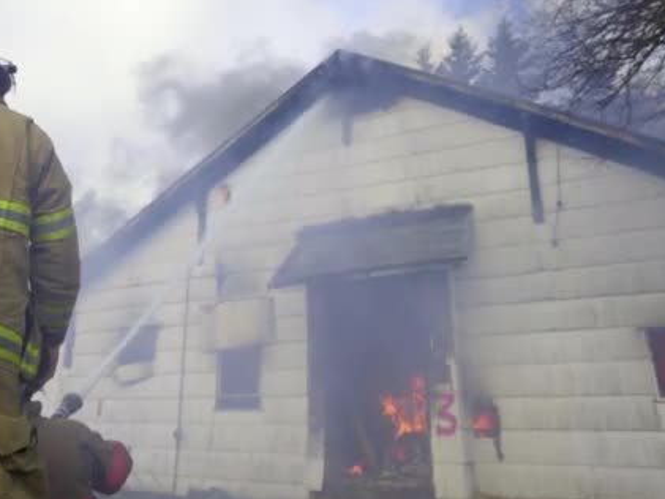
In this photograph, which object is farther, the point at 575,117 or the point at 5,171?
the point at 575,117

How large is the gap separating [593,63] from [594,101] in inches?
24.5

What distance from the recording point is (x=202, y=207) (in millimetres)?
10671

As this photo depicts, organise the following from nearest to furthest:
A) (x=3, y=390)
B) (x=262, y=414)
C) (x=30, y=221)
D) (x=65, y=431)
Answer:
(x=3, y=390) → (x=30, y=221) → (x=65, y=431) → (x=262, y=414)

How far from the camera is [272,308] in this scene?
934 cm

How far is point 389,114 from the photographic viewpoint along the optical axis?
981cm

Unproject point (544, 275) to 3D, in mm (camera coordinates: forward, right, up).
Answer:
(8078, 2862, -359)

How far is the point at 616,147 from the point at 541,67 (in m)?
1.50

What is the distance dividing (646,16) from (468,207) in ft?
11.1

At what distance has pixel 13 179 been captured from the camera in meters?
2.17

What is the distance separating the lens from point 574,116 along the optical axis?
8102 millimetres

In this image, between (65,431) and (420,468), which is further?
(420,468)

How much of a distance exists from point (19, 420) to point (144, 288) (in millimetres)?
8994

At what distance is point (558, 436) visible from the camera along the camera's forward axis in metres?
7.45

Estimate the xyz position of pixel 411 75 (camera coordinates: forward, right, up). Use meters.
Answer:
(9.63, 1.28, 2.89)

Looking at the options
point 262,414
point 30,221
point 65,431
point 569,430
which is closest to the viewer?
point 30,221

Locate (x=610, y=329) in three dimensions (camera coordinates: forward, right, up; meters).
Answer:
(7.60, 3.51, -1.02)

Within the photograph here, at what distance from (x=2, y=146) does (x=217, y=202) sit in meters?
8.50

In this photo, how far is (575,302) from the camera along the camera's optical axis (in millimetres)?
7843

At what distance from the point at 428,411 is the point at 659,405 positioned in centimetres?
269

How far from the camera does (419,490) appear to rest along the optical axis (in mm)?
7785

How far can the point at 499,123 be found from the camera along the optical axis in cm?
902

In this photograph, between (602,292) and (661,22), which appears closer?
(661,22)
